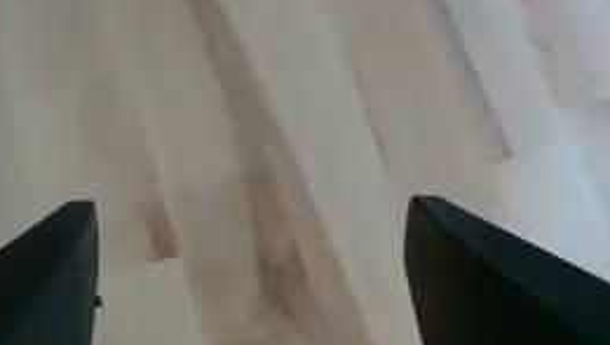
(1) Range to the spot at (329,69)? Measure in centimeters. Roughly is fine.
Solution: About 31 centimeters.
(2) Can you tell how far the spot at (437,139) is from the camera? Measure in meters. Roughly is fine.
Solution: The depth is 0.32 meters.
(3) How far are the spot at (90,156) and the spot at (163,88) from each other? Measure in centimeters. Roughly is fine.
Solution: Best guess: 4 centimeters.
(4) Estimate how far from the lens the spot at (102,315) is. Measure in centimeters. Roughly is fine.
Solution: Roughly 26 centimeters.
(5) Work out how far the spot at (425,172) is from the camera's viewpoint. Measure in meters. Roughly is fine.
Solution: 0.32 meters, roughly.
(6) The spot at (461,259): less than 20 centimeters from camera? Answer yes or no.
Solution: Yes
